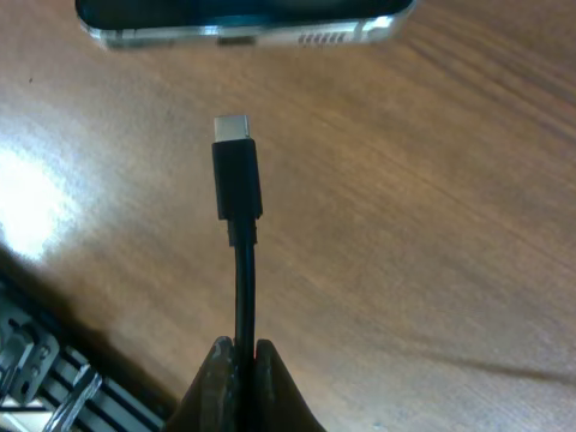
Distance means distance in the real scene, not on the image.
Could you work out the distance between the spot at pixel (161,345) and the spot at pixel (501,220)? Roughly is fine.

270 millimeters

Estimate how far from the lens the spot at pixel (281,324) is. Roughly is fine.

297 millimeters

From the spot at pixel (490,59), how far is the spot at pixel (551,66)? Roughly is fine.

37 millimeters

